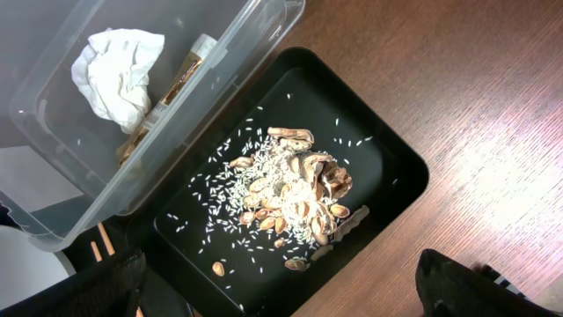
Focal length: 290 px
Grasp planning: width of the tissue located at <119, 65>?
7.9 cm
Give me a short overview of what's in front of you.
A black tray sits on a brown wooden surface, with a pile of pale grains, brown nut-like pieces and other dry bits in it. Beside it is a clear plastic bin holding a crumpled white tissue and a tube-like item with a pale cap. Part of a white round dish and some thin orange-brown sticks show at the lower left.
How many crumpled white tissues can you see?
There is one crumpled white tissue.
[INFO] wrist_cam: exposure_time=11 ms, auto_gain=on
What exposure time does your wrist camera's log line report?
The log line reports an exposure time of 11 ms.
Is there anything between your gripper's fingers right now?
No, nothing.
